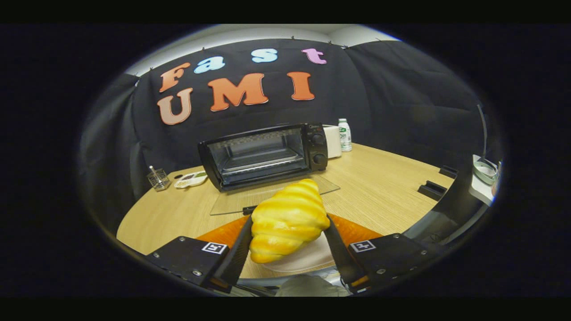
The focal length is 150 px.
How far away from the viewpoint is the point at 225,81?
2.395 feet

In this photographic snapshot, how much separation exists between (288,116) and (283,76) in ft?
1.093

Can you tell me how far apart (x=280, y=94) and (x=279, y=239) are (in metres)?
0.973

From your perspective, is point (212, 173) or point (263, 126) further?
point (263, 126)

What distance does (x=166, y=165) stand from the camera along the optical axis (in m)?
0.838

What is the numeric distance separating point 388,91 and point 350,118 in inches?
16.34

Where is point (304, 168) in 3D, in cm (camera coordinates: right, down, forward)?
(4.8, 0.8, 46.0)

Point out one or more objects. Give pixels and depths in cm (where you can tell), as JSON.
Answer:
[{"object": "oven", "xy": [266, 156], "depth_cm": 51.3}, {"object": "bottle", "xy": [344, 134], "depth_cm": 63.7}, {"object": "croissant", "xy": [287, 218], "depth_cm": 10.8}, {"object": "plate", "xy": [312, 259]}]

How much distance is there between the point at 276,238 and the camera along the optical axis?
10.0cm

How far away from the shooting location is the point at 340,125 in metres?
0.630

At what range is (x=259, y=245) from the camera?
9.8 centimetres

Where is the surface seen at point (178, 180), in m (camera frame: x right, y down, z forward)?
(-0.519, 0.076, 0.537)

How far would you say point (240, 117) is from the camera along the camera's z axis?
857 millimetres

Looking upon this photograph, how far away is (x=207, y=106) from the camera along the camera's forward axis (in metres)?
0.771

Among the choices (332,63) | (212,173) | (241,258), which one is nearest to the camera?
(241,258)

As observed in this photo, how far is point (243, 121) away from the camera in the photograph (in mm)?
874

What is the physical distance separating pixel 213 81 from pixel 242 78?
0.205 meters

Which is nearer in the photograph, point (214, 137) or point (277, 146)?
point (277, 146)
